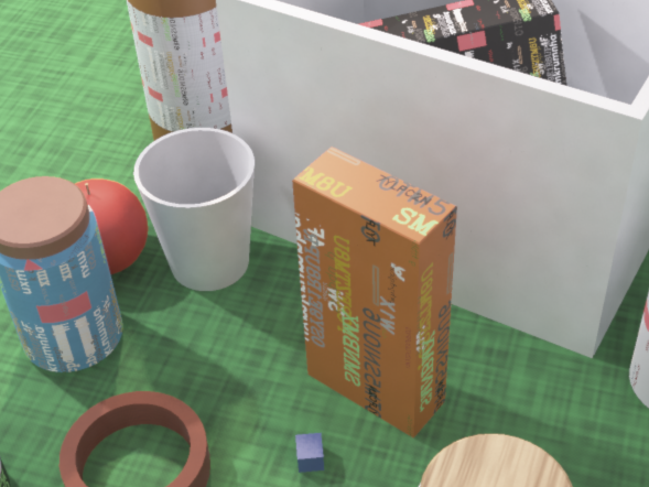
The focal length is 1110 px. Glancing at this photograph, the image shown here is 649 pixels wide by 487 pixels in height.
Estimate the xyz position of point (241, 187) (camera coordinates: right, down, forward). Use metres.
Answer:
(-0.059, -0.040, 0.796)

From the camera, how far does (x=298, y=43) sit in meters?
0.751

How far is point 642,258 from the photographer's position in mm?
864

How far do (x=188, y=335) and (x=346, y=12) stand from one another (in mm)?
303

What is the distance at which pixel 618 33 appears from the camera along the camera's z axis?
843 mm

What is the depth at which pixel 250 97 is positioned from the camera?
0.812m

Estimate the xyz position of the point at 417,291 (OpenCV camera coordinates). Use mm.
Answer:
(54, 28, 655)

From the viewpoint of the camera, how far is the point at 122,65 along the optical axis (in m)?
1.079

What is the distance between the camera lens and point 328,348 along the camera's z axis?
0.761 m

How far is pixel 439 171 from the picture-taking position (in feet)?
2.496

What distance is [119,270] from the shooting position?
86.2cm

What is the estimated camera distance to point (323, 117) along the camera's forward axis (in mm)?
785

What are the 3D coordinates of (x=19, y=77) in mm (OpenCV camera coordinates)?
(-293, -159, 1072)

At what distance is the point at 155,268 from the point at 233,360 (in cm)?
11.7

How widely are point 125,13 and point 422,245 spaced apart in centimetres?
62.0
